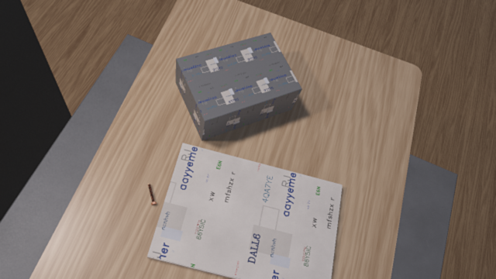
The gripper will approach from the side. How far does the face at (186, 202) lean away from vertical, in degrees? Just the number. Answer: 90
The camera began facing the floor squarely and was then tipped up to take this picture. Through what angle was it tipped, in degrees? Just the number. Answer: 26
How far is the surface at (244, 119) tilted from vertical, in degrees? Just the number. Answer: 0
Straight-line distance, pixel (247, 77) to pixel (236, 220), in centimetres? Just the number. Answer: 20
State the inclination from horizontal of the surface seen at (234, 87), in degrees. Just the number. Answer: 0
